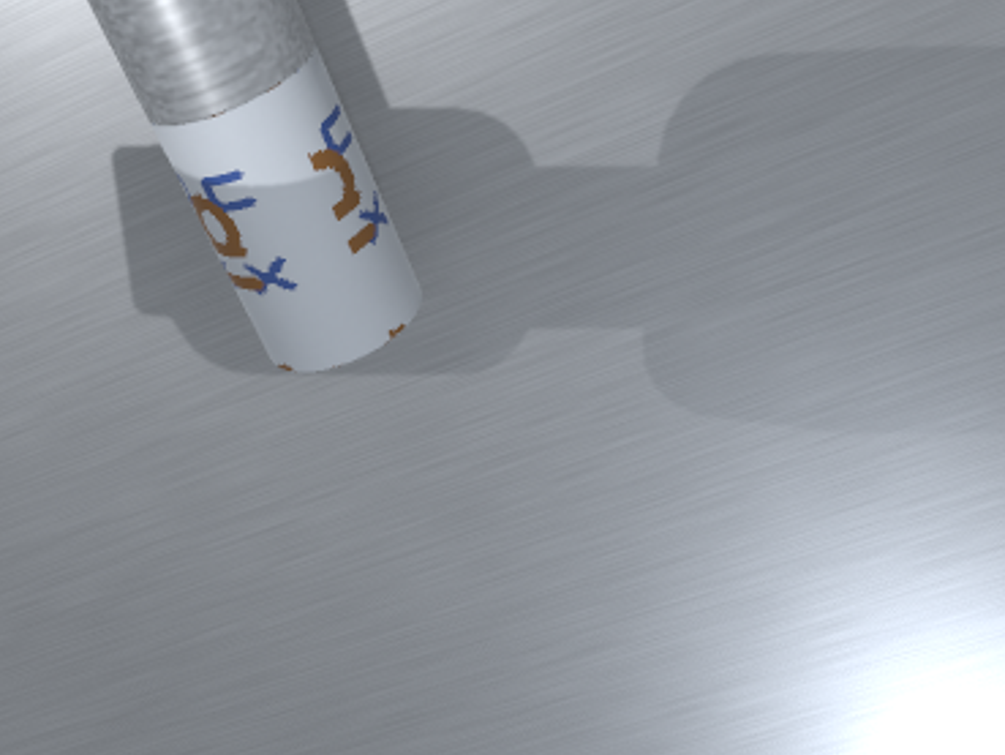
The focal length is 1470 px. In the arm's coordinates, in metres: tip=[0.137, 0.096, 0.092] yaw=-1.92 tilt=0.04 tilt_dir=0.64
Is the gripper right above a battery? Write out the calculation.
Battery: pixel (227, 77)
Where the gripper would land: (460, 235)
Error right in the picture ≈ -0.022 m
Error up in the picture ≈ 0.025 m
Picture right, in the arm's axes = (cos(yaw), sin(yaw)) = (cos(-1.92), sin(-1.92)) = (-0.342, -0.940)
Picture up, in the arm's axes = (-sin(yaw), cos(yaw)) = (0.940, -0.342)
Move = error right × picture right + error up × picture up = -0.022 × (-0.342, -0.940) + 0.025 × (0.940, -0.342) = (0.031, 0.012) m
Goal = tip + move = (0.137, 0.096) + (0.031, 0.012) = (0.168, 0.108) m
Distance to move = √(0.031² + 0.012²) = 0.033 m
Lined up (within 0.02 m)? 0.033 ≥ 0.02, so no
